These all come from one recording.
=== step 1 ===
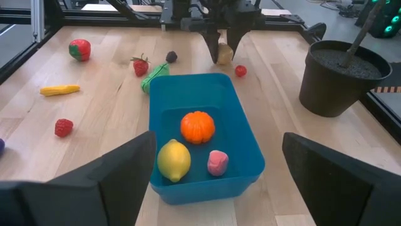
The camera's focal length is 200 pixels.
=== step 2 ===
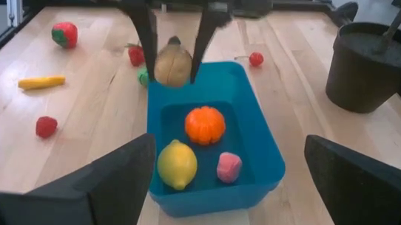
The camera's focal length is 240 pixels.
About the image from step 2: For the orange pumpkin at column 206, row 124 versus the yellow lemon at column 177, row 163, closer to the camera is the yellow lemon.
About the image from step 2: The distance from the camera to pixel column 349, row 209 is 78mm.
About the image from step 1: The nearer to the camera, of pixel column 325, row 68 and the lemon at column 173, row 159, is the lemon at column 173, row 159.
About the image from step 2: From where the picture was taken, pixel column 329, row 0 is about 637mm away.
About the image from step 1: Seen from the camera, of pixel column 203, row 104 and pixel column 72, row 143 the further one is pixel column 203, row 104.
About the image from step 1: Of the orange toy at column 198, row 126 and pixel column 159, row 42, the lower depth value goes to the orange toy at column 198, row 126.
